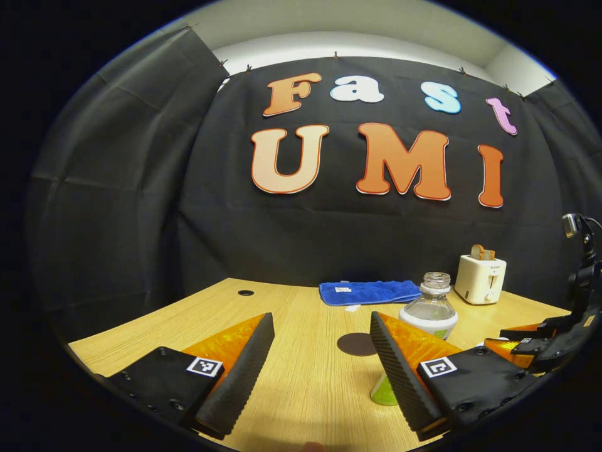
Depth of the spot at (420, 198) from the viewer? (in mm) 622 millimeters
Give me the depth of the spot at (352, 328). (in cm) 39.7 centimeters
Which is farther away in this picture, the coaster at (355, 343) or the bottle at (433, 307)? the coaster
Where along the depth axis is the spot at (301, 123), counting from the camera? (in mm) 717 millimeters
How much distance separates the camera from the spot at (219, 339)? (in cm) 9.6 centimeters
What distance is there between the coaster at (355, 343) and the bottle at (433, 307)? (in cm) 26.5 centimeters
